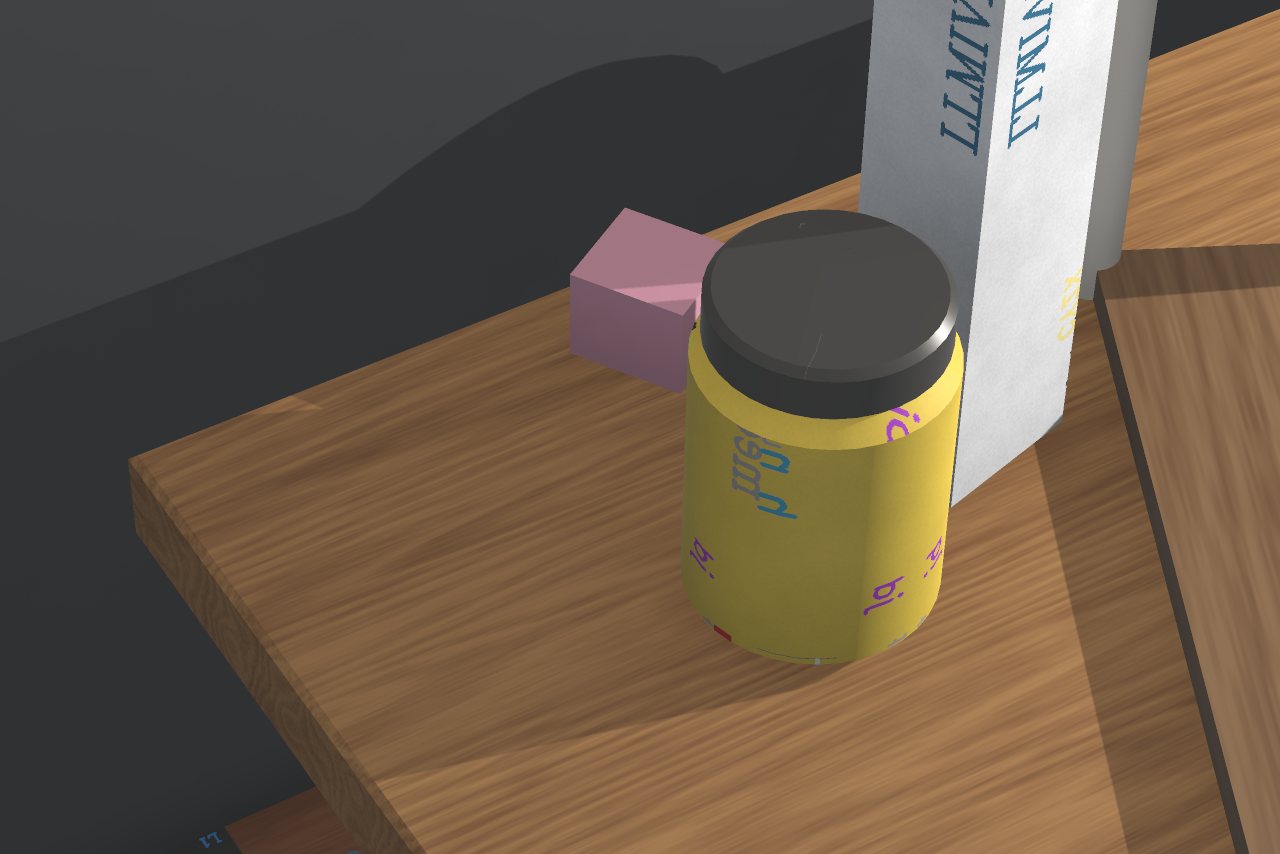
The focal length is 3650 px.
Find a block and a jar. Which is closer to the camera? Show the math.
Block: pixel (640, 298), depth ≈ 91.0 cm
Jar: pixel (820, 436), depth ≈ 80.2 cm
Depths: 80.2 < 91.0
Closer to the camera: jar
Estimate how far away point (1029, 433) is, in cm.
90.8
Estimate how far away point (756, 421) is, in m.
0.81
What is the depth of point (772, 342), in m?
0.80
